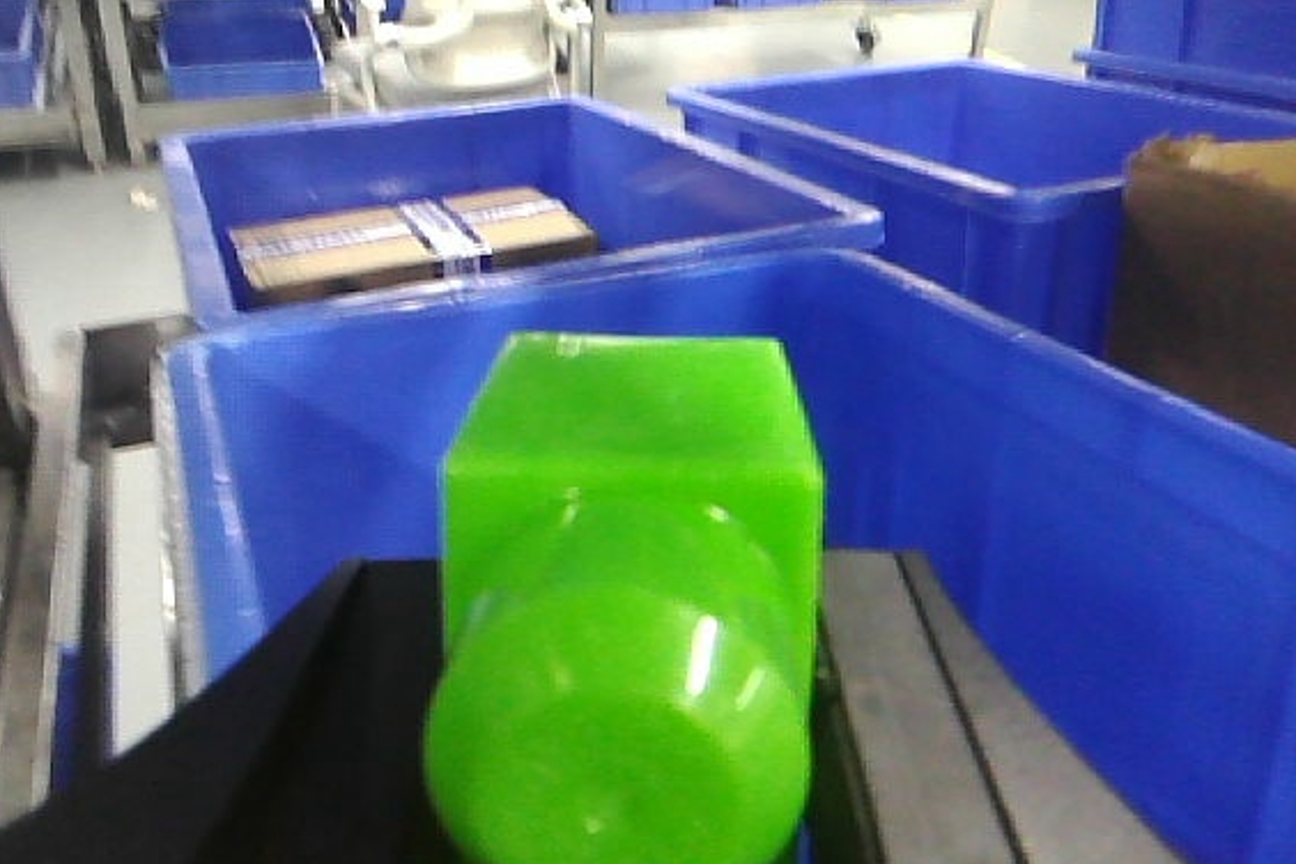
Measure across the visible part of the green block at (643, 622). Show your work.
Real size: about 2.9 cm
Edge pixels: (445, 611), (817, 633)
Size in pixels = sqrt((817 - 445)^2 + (633 - 611)^2) = 373 px
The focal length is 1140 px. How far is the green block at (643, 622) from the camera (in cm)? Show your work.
Distance from the camera = focal length * real size / size in pixels = 1140 * 2.9 / 373 = 8.9 cm
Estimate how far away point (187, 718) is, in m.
0.084
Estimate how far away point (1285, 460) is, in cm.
36.1
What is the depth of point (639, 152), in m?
0.848
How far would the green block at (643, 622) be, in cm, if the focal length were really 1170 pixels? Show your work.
Distance from the camera = focal length * real size / size in pixels = 1170 * 2.9 / 373 = 9.1 cm
